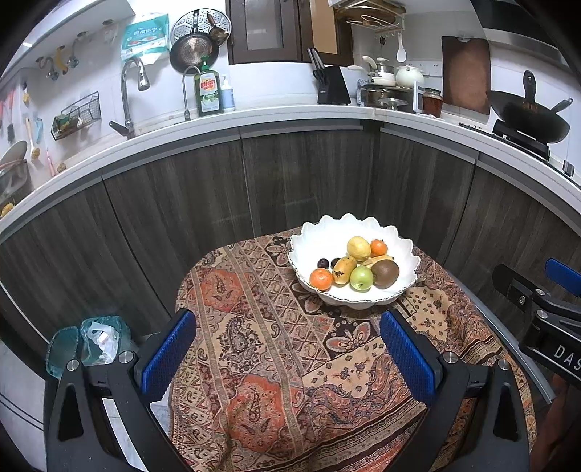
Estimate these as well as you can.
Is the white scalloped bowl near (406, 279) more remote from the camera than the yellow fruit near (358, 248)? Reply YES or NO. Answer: NO
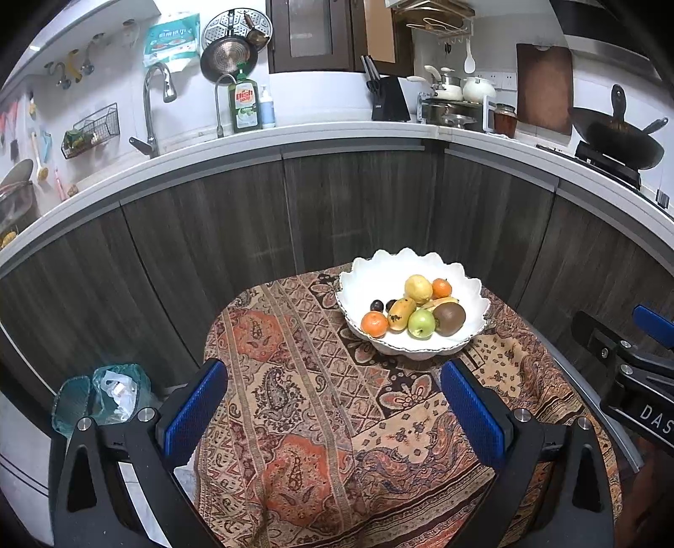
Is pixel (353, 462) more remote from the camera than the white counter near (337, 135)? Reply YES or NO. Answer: NO
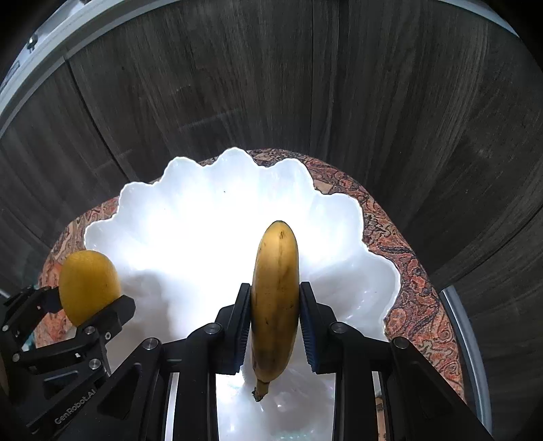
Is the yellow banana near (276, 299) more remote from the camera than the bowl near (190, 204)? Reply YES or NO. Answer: NO
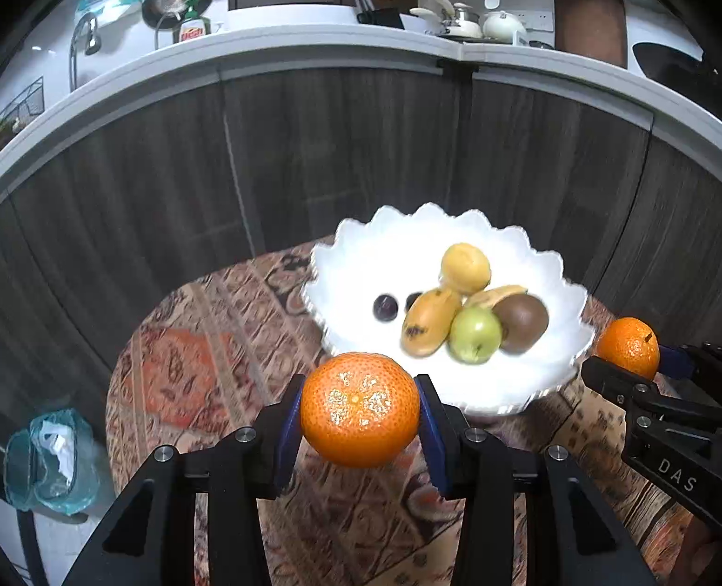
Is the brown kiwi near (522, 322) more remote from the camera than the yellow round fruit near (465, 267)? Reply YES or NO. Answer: NO
